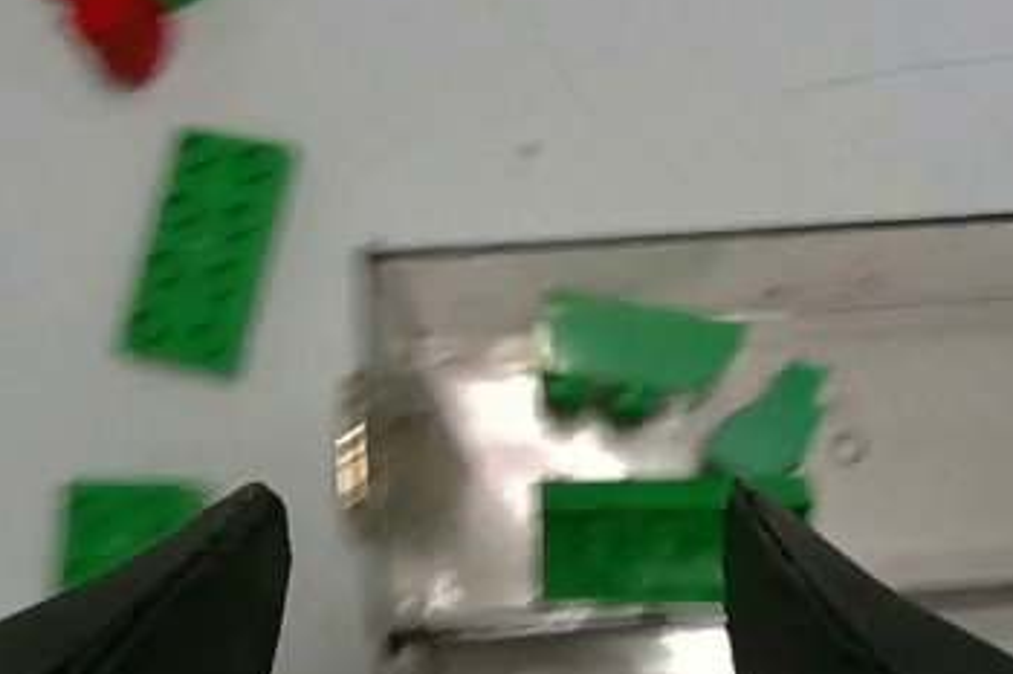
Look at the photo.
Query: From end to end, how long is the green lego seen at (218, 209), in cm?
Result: 6.1 centimetres.
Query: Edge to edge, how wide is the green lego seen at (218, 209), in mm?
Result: 30 millimetres.
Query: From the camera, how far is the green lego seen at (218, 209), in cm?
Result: 29.2 centimetres.
